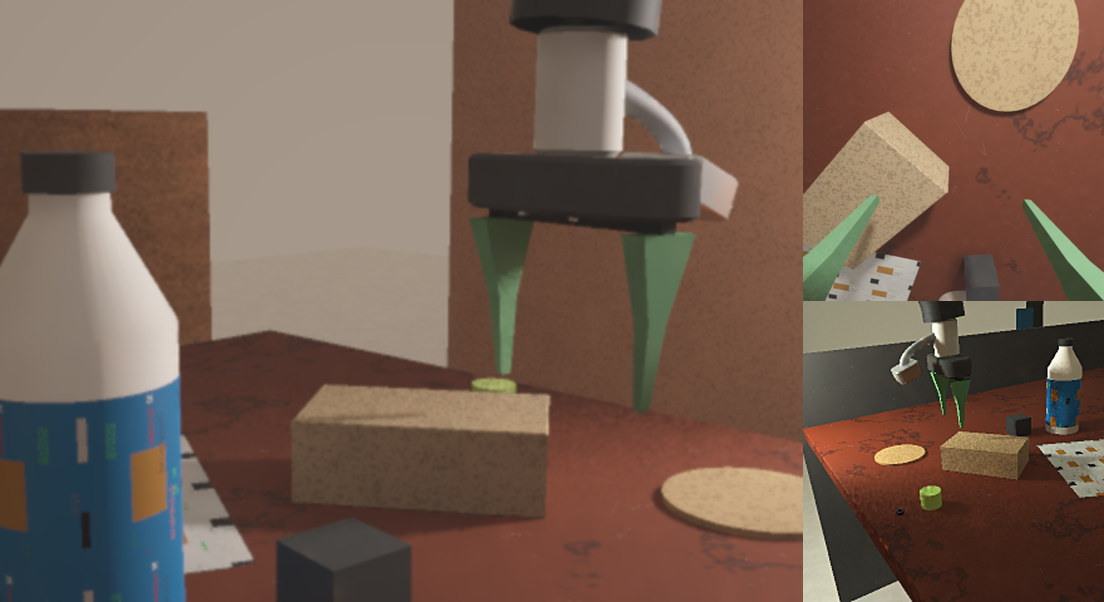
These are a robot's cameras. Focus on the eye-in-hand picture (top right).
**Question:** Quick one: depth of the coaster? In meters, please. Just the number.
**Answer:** 0.130

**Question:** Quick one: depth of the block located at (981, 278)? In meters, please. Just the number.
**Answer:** 0.195

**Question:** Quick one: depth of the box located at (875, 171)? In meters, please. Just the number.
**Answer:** 0.123

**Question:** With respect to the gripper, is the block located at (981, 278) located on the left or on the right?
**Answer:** right

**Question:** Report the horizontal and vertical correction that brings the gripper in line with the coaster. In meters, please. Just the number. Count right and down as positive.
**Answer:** [0.049, -0.096]

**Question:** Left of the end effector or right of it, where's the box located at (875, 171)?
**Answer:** left

